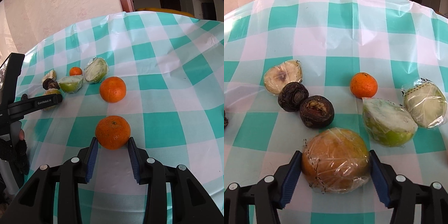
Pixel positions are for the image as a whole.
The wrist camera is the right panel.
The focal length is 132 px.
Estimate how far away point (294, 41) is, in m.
0.193
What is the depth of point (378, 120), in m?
0.113
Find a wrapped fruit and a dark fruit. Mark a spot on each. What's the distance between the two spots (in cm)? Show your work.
Wrapped fruit: at (335, 160), depth: about 9.4 cm
Dark fruit: at (316, 111), depth: about 14.2 cm
Difference in the image plane: about 4.4 cm
Depth difference = 14.2 - 9.4 = 4.8 cm
Straight-line distance = sqrt(difference in the image plane^2 + depth difference^2) = sqrt(4.4^2 + 4.8^2) = 6.5 cm
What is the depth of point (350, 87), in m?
0.178
